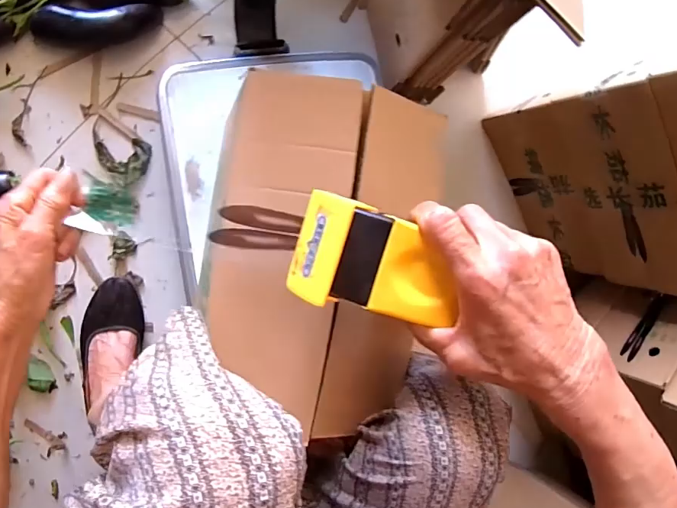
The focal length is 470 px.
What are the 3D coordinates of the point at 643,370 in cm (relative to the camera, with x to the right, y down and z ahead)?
(42.8, 14.5, 52.9)

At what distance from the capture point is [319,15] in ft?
2.218

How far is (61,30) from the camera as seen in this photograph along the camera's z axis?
50.4 cm

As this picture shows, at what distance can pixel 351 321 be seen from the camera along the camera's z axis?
0.362 metres

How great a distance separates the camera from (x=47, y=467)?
576 mm

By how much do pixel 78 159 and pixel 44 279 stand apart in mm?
329

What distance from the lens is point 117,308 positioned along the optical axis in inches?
22.43

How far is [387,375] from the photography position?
39.8cm

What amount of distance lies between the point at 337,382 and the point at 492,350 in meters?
0.143

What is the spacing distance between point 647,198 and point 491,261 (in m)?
0.436

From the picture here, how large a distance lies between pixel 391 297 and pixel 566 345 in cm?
11.3

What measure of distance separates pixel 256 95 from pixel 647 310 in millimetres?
654

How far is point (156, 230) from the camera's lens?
0.609 metres

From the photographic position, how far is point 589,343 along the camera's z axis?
260 millimetres

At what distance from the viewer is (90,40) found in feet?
1.733

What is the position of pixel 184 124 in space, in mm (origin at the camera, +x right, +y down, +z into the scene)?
(-181, -160, 531)

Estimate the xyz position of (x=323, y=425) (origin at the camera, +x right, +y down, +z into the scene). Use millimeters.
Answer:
(-9, 137, 359)
